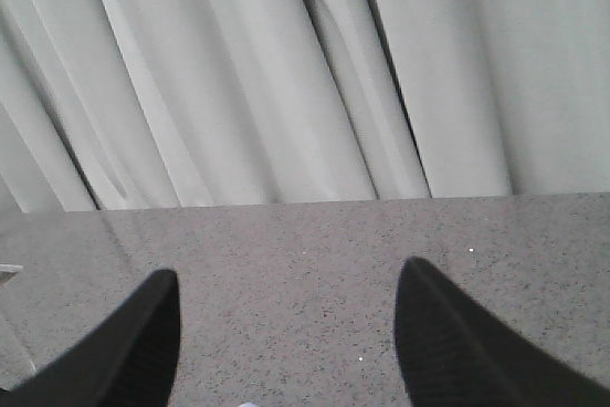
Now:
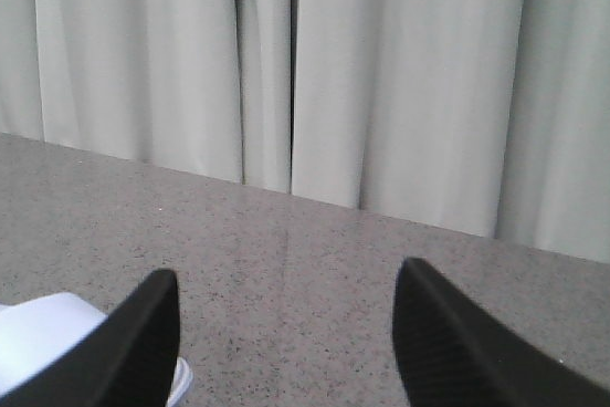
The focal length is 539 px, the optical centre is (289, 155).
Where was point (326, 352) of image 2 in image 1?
hidden
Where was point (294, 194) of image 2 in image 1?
[435, 196]
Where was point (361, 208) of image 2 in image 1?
[517, 193]
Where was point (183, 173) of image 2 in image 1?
[315, 203]
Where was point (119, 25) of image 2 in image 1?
[212, 82]
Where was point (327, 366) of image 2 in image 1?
out of view
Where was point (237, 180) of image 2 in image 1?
[370, 198]
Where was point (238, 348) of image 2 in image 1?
hidden
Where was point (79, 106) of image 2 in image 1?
[200, 168]
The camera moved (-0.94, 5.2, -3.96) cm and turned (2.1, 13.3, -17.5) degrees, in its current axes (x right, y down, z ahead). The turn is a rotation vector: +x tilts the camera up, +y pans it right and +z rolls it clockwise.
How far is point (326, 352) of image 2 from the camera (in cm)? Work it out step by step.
Match in image 1: hidden, so can't triangulate
Estimated depth ≈ 44.9 cm
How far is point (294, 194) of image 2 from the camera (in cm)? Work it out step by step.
Match in image 1: (435, 196)
Lens distortion: small
Without the rotation = (435, 196) rotated by (-2.1, -13.3, 17.5) degrees = (287, 236)
Shift in y = 236 - 194 = 42 px
Pixels from centre = 236 - 155 = 81 px
Depth = (focal length × move down - pixels from centre × move ahead) / shift = (539 × 5.2 - 81 × (-3.96)) / 42 = (2802.8 - (-320.76)) / 42 = 3123.56 / 42 = 74.4 cm
